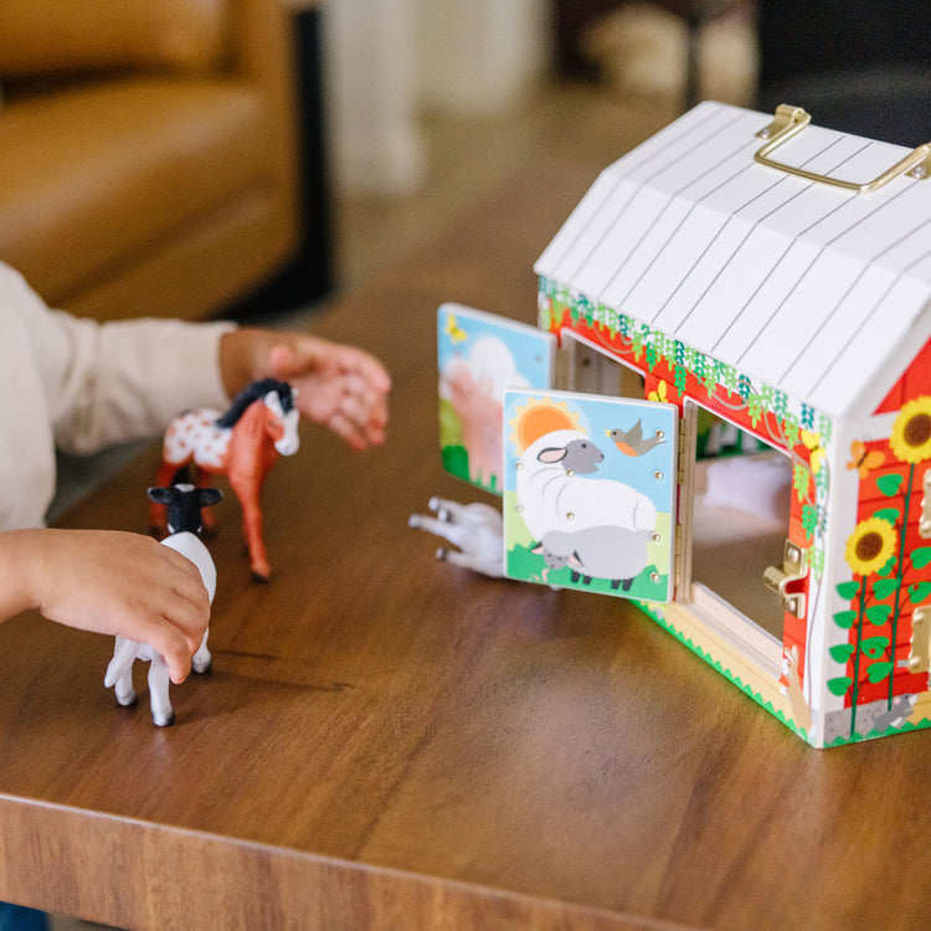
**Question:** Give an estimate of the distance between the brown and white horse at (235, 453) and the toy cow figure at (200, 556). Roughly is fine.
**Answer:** 0.09 m

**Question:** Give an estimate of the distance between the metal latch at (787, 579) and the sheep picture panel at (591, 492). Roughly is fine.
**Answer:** 0.09 m

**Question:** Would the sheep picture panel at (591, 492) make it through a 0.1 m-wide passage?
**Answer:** yes

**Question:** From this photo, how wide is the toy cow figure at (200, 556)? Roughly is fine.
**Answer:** 0.04 m

